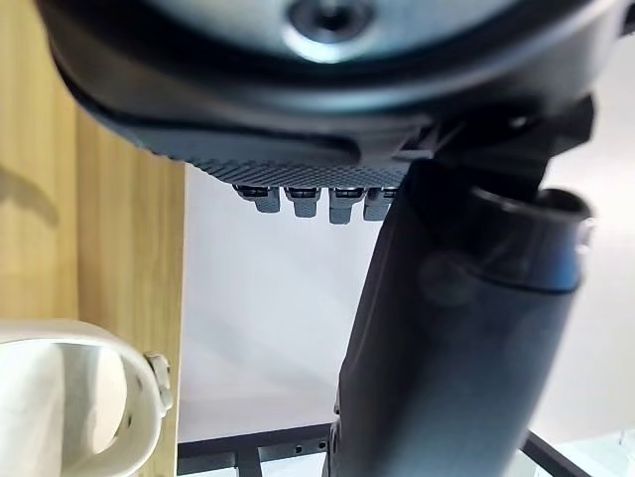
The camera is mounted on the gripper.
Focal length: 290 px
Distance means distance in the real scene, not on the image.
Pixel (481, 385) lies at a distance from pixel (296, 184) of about 6 centimeters.
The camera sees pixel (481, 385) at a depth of 5 centimeters.
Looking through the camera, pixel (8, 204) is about 16 centimeters away.
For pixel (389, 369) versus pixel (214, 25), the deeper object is pixel (389, 369).
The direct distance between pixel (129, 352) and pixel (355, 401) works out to 14 centimeters.
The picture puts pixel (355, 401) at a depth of 7 centimeters.
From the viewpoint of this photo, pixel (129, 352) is 15 centimeters away.
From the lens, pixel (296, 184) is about 8 centimeters away.
